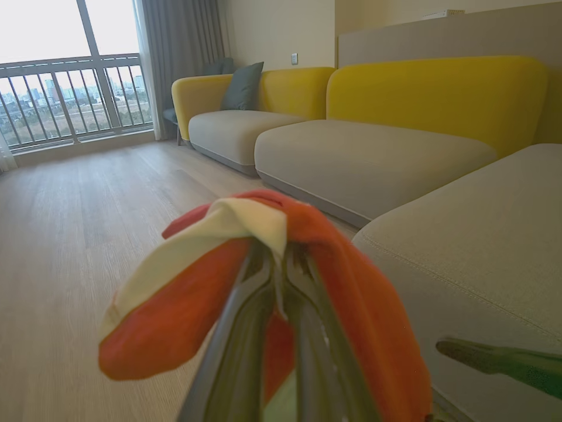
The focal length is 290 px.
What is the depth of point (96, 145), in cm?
306.5
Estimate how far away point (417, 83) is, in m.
1.393
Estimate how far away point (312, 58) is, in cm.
238.0
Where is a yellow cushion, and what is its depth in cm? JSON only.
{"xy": [469, 97], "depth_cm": 121.6}
